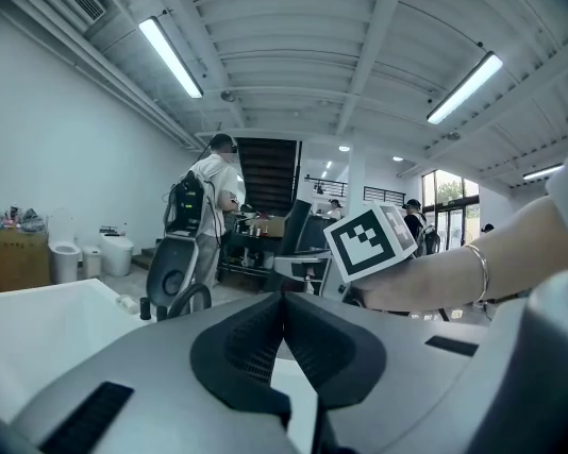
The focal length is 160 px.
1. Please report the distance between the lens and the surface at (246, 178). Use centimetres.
477.4
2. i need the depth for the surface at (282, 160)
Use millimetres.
4089
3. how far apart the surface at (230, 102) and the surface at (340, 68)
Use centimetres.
192.4
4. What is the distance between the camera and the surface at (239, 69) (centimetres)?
175.6
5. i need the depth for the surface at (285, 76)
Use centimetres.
186.2
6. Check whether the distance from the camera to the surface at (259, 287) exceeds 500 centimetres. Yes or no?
no
